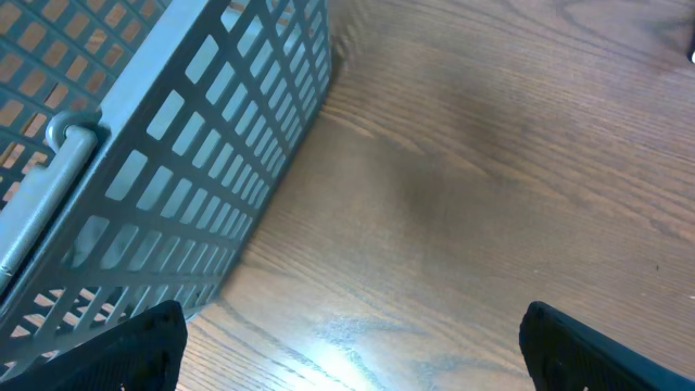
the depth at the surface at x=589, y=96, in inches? roughly 15.9 in
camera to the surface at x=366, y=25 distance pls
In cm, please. roughly 46.4 cm
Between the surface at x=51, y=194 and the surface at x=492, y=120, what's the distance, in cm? roughly 40.4 cm
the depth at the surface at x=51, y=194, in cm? roughly 12.3 cm
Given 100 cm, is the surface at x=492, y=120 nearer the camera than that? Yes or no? yes
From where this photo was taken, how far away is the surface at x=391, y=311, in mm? roughly 365 mm
